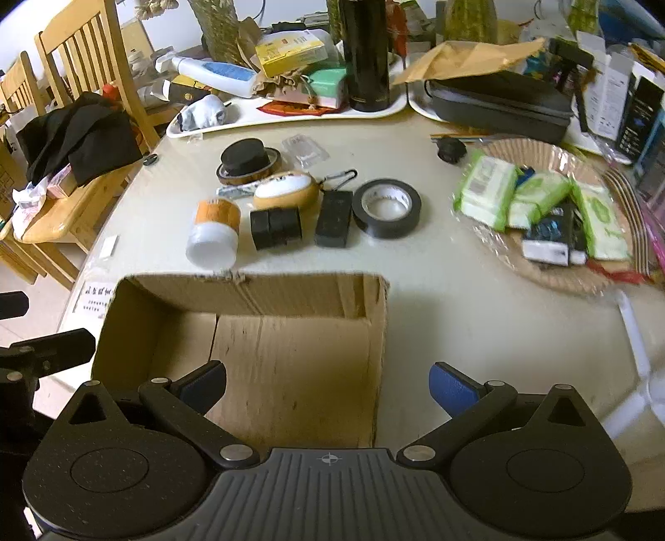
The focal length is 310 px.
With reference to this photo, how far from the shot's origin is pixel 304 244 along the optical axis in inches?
12.67

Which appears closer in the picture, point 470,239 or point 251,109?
point 470,239

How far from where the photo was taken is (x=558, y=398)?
0.073m

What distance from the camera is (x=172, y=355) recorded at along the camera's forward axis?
274mm

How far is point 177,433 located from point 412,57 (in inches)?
27.87

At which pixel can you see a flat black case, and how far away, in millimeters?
[333, 219], 312 millimeters

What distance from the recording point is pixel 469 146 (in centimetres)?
36.3

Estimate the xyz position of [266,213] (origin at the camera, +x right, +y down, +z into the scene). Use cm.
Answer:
(-6.1, -7.4, 29.6)

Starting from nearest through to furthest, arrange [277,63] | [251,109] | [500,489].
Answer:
[500,489] → [277,63] → [251,109]

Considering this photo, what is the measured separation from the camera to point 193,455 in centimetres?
5.0

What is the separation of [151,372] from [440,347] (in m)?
0.275

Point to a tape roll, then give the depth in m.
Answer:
(387, 203), 0.333 m

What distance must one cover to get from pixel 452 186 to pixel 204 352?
0.323 m

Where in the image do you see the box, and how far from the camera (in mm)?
(291, 346), 265 mm

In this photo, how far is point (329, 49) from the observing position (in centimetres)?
37.5

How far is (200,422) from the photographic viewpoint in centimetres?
6.5

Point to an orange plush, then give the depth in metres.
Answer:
[287,190], 0.306 metres

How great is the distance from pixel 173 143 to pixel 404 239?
44.8cm

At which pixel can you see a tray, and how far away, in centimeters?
(259, 120), 42.1 centimeters

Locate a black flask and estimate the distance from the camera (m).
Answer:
(366, 54), 0.337 m

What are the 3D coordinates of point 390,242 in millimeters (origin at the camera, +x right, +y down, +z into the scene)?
(62, -47, 309)

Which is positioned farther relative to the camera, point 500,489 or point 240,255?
point 240,255

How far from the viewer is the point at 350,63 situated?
0.360m
